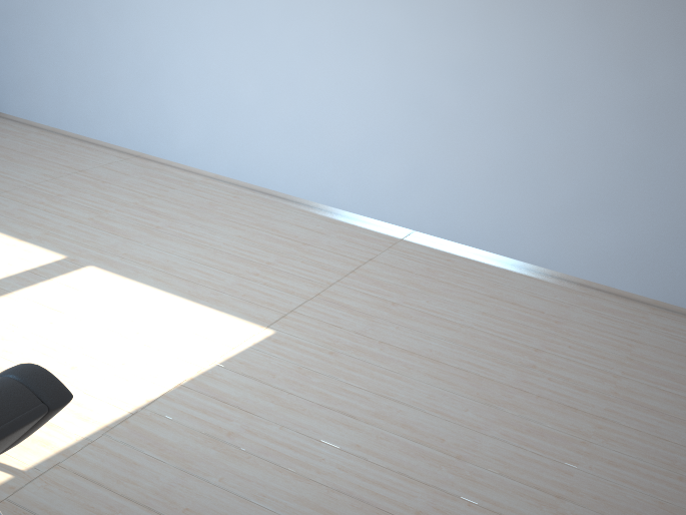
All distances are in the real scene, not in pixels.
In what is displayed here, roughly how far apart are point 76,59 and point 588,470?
17.2 ft

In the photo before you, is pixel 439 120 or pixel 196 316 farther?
pixel 439 120

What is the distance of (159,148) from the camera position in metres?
6.95

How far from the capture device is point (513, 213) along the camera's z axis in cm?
579

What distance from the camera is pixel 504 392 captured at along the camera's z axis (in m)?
4.26

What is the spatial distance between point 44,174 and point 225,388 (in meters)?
3.12

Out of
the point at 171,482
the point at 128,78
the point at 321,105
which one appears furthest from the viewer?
the point at 128,78

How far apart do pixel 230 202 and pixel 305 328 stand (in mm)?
1955

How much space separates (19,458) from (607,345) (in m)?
3.11

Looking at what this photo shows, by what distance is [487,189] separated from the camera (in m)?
5.83

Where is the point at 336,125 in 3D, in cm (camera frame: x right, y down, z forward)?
(-4, -92, 620)

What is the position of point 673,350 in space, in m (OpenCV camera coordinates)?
(1.84, 0.51, 4.97)

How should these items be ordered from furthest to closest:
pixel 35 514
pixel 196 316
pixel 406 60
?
pixel 406 60 → pixel 196 316 → pixel 35 514

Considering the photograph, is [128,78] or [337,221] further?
[128,78]

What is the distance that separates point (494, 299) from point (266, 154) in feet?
7.04

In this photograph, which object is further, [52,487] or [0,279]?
[0,279]

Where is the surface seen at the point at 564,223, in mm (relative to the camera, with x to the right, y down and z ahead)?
(1410, -214, 5663)

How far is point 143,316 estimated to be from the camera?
450 centimetres

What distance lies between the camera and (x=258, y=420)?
3.75 m

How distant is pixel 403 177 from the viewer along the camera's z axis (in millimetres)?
6079

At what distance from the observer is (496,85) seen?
561 cm

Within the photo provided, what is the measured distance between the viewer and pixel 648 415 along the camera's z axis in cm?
424

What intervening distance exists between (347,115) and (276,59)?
2.18 ft
